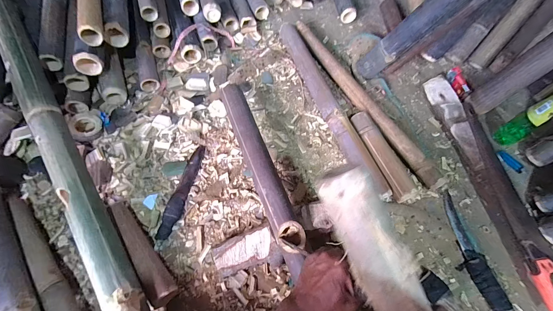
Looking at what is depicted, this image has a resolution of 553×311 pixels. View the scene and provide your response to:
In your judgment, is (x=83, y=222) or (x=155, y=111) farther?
(x=155, y=111)

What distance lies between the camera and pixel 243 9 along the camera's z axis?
0.94 meters

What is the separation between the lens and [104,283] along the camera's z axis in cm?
47.7

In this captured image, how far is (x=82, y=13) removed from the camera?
25.75 inches

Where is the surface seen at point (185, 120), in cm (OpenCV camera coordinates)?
(-25.3, -9.6, 73.4)

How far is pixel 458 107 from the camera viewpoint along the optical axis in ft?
2.40

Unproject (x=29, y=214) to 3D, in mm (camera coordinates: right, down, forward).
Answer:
(-563, 135, 603)

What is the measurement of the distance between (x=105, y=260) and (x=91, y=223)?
0.08 m

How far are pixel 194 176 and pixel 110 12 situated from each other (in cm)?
50.9

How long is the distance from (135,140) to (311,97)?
519 mm

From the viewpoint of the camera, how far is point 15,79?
0.61m

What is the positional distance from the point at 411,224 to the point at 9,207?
918mm

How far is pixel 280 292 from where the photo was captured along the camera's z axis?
56.4 cm

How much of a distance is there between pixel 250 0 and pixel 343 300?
38.76 inches

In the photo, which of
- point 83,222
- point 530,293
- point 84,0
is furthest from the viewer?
point 84,0

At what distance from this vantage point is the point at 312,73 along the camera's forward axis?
31.14 inches

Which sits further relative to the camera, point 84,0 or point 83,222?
point 84,0

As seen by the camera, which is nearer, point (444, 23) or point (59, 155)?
point (59, 155)

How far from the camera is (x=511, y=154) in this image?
29.28 inches

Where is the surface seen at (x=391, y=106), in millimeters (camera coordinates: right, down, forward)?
(346, -148, 795)

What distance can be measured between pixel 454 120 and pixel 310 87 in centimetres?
41.5

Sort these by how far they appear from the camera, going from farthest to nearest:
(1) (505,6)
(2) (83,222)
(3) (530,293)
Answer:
(1) (505,6) > (3) (530,293) > (2) (83,222)

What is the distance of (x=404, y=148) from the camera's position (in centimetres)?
68.4
